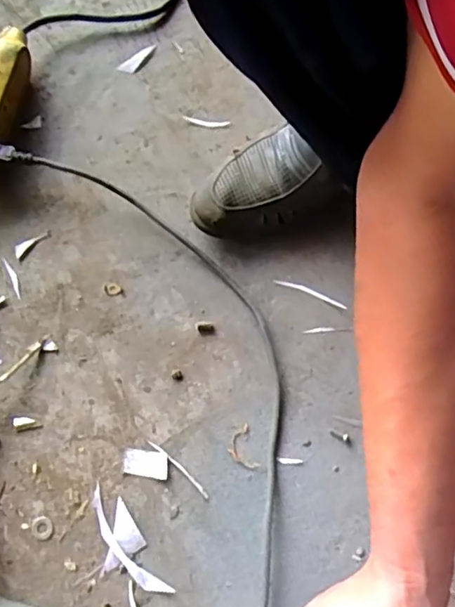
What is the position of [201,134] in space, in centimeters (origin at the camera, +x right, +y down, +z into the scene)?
(-3.0, -19.8, 67.9)

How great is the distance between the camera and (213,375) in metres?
0.581

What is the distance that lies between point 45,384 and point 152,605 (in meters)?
0.240

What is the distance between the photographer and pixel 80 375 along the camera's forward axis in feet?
1.914

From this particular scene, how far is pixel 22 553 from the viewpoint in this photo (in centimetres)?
52.5

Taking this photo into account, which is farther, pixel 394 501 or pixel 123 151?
pixel 123 151

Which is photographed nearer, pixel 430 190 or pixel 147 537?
pixel 430 190

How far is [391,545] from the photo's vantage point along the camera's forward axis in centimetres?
32.8

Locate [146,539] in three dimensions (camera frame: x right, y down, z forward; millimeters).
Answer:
(-78, 226, 526)

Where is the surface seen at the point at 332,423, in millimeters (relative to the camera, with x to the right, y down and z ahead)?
(105, 120, 559)

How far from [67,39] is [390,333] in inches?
24.96

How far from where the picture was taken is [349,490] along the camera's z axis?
53.9 centimetres

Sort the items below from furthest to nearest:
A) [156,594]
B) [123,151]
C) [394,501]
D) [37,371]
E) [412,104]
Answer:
[123,151], [37,371], [156,594], [394,501], [412,104]

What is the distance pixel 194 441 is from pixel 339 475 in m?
0.146

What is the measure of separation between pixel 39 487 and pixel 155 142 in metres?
0.411

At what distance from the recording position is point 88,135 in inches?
27.11

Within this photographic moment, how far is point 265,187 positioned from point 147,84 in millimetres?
233

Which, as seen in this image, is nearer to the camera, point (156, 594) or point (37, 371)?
point (156, 594)

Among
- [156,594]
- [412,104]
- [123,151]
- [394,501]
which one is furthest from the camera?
[123,151]

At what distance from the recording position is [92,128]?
69.1 centimetres

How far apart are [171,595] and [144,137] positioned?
19.88 inches

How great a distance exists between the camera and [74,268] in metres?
0.623

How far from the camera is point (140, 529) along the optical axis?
0.529m
